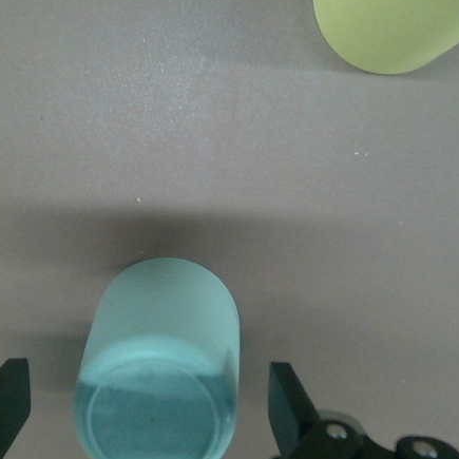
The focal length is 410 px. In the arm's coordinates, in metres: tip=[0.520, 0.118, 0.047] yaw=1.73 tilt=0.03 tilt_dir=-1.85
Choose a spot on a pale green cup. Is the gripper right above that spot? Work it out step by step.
Pale green cup: pixel (158, 374)
Spot straight below the gripper: (153, 371)
Error right in the image: about 0.004 m
Error up in the image: about 0.014 m
Image right, in the arm's axes = (cos(yaw), sin(yaw)) = (cos(1.73), sin(1.73)) = (-0.159, 0.987)
Image up, in the arm's axes = (-sin(yaw), cos(yaw)) = (-0.987, -0.159)
Move = error right * image right + error up * image up = 0.004 * (-0.159, 0.987) + 0.014 * (-0.987, -0.159) = (-0.014, 0.002) m
New position = tip + move = (0.520, 0.118) + (-0.014, 0.002) = (0.506, 0.120) m
Distance to move = sqrt((-0.014)^2 + 0.002^2) = 0.014 m
Lined up (within 0.02 m)? 0.014 < 0.02, so yes
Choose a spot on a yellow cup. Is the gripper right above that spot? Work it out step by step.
Yellow cup: pixel (404, 16)
Spot straight below the gripper: (153, 371)
Error right in the image: about 0.097 m
Error up in the image: about 0.135 m
Image right, in the arm's axes = (cos(yaw), sin(yaw)) = (cos(1.73), sin(1.73)) = (-0.159, 0.987)
Image up, in the arm's axes = (-sin(yaw), cos(yaw)) = (-0.987, -0.159)
Move = error right * image right + error up * image up = 0.097 * (-0.159, 0.987) + 0.135 * (-0.987, -0.159) = (-0.149, 0.074) m
New position = tip + move = (0.520, 0.118) + (-0.149, 0.074) = (0.371, 0.192) m
Distance to move = sqrt((-0.149)^2 + 0.074^2) = 0.166 m
Lined up (within 0.02 m)? 0.166 >= 0.02, so no
